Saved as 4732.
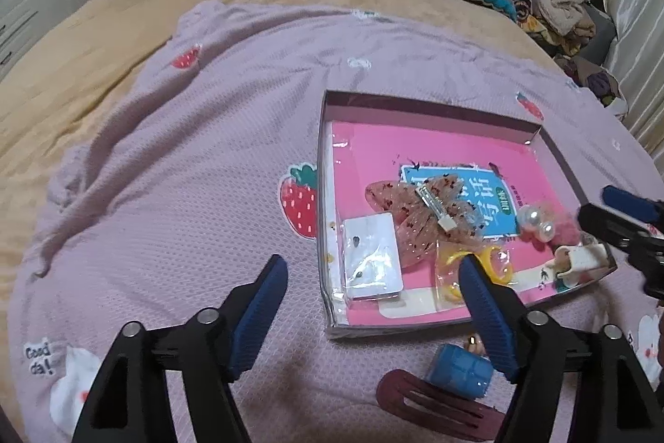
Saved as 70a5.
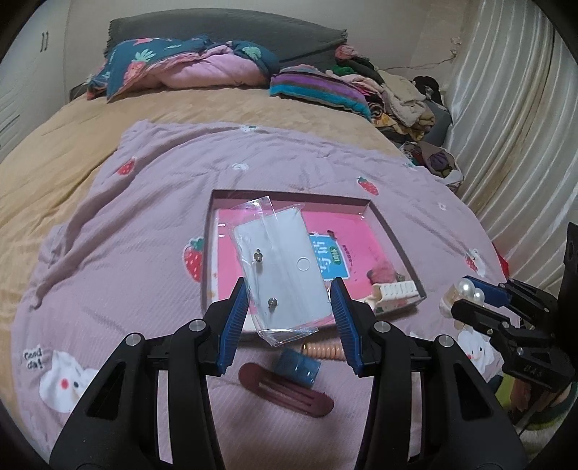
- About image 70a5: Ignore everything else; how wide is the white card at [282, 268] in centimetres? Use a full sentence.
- A gripper closing on the white card at [282, 268] needs an opening of about 4 centimeters.
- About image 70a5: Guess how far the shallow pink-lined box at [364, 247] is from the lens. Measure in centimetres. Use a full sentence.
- The camera's distance to the shallow pink-lined box at [364, 247] comes out to 38 centimeters.
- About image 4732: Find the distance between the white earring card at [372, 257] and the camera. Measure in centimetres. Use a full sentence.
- The white earring card at [372, 257] has a depth from the camera of 20 centimeters.
